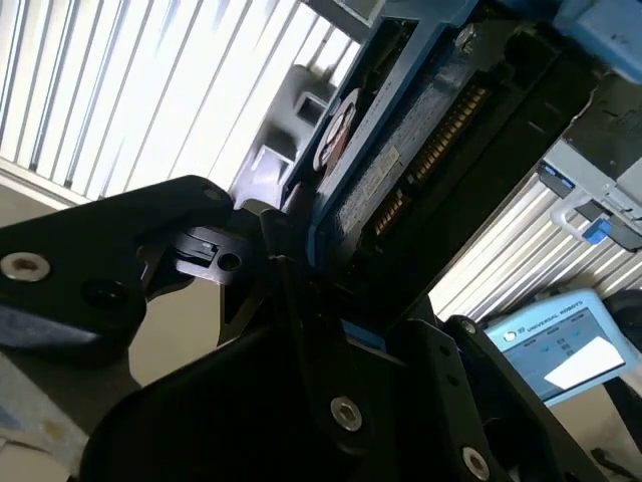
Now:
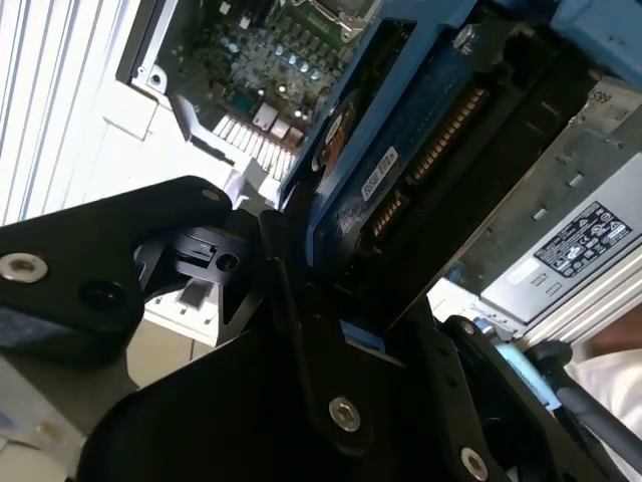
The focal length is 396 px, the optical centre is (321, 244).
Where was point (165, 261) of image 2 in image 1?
on the gripper
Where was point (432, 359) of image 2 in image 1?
on the gripper
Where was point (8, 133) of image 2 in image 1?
[28, 20]
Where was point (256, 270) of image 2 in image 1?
on the gripper
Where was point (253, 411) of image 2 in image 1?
on the gripper
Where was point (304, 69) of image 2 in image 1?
out of view
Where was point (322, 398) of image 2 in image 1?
on the gripper
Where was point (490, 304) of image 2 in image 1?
[626, 193]
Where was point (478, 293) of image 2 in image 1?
[614, 178]
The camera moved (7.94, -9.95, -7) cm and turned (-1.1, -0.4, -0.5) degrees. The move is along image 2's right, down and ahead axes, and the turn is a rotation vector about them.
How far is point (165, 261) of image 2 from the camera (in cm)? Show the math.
Match in image 1: it moves with the camera, so can't triangulate
Depth by eye ≈ 9.8 cm
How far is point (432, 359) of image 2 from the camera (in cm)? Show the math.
Match in image 1: it moves with the camera, so can't triangulate
Depth by eye ≈ 8.8 cm
